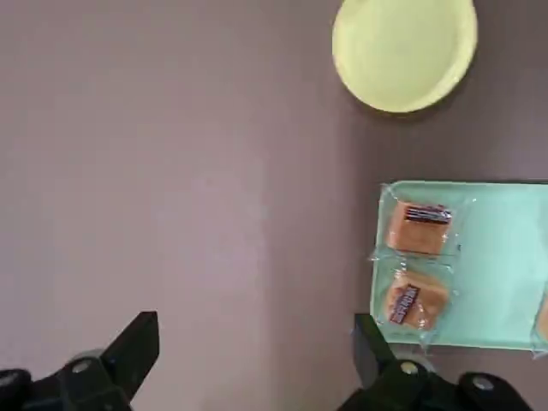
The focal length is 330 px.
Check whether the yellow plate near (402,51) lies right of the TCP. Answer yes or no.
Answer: yes
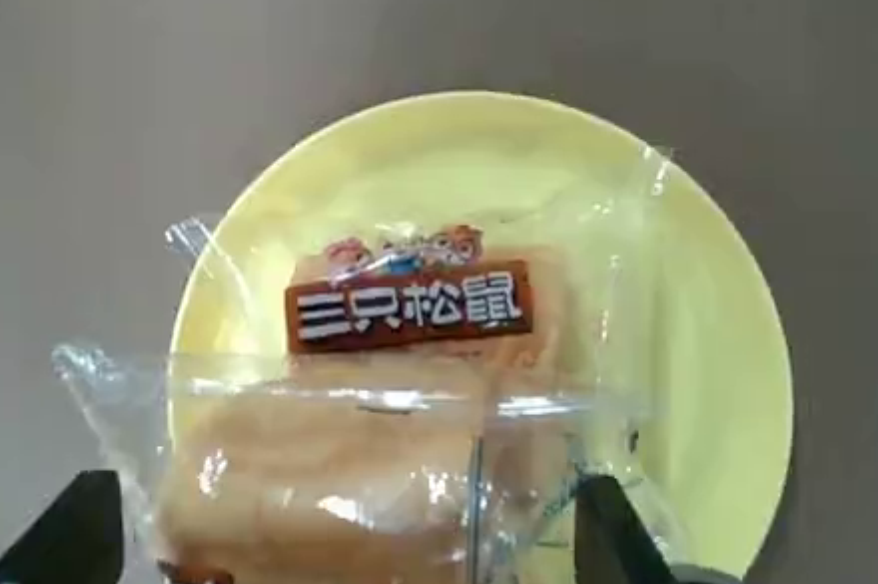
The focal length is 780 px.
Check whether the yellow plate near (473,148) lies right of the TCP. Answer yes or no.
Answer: yes
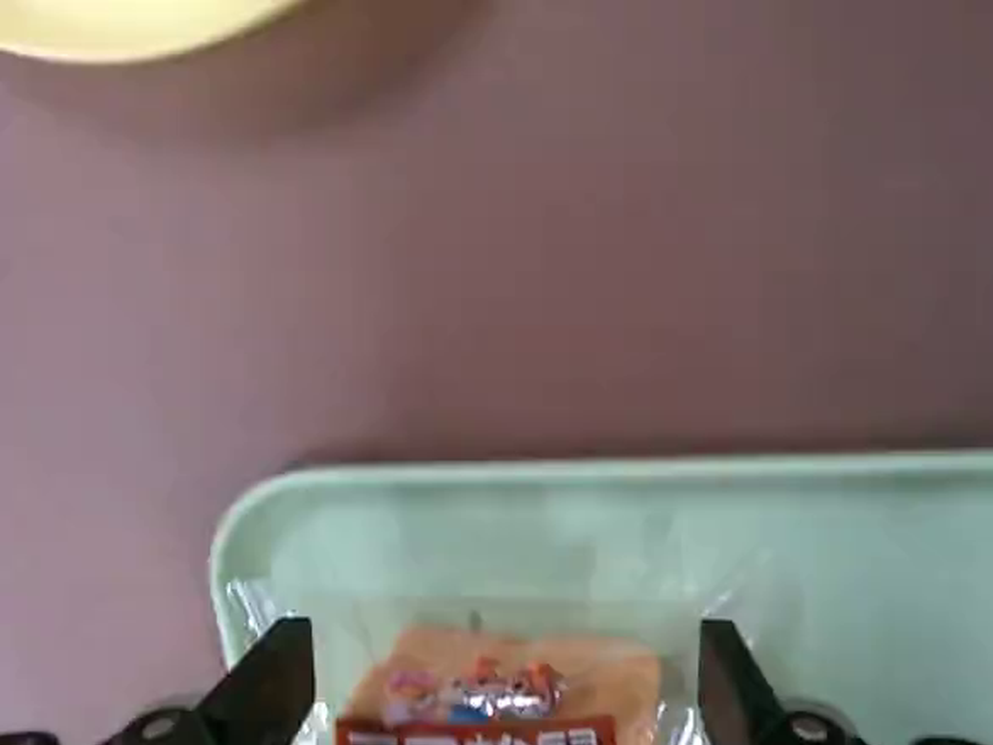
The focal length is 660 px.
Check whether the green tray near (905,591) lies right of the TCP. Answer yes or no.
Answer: yes
